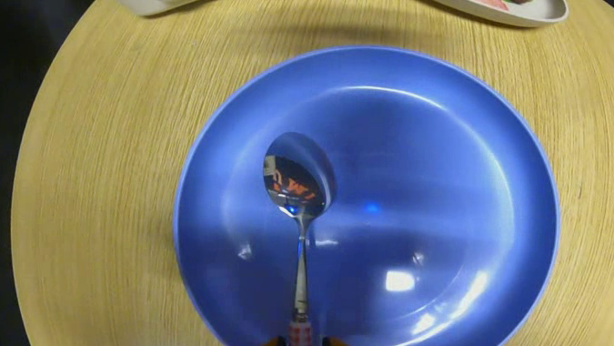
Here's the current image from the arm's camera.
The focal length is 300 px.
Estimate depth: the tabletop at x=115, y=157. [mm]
around 197 millimeters
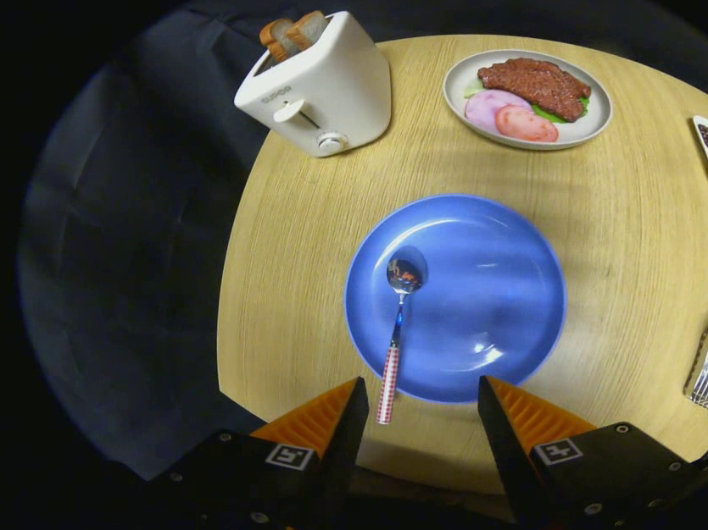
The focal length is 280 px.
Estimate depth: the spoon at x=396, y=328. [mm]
around 255 millimeters
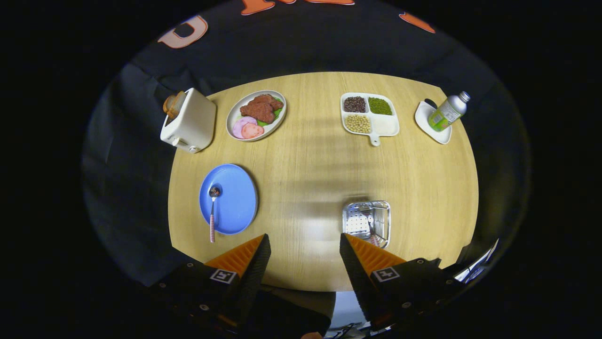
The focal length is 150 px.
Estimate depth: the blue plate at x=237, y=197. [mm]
around 372 millimeters
